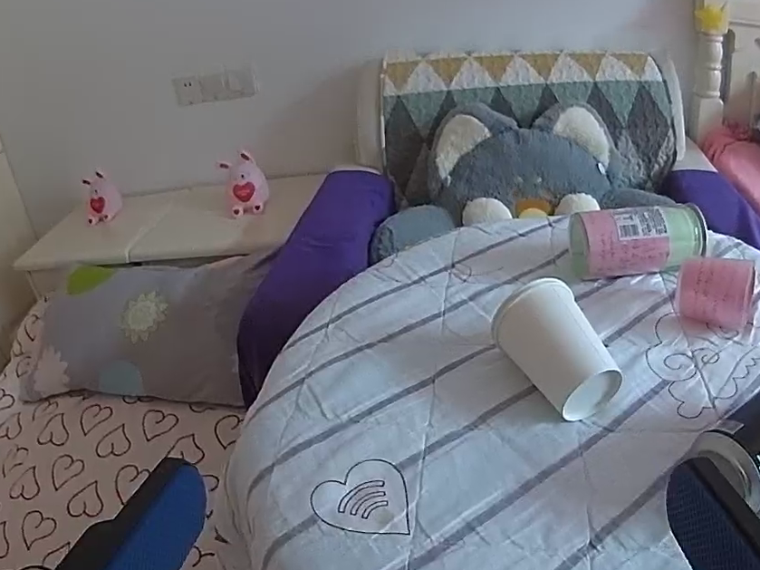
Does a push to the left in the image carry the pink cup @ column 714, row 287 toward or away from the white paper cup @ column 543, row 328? toward
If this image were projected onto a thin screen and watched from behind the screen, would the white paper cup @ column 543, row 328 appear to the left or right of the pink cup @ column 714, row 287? right
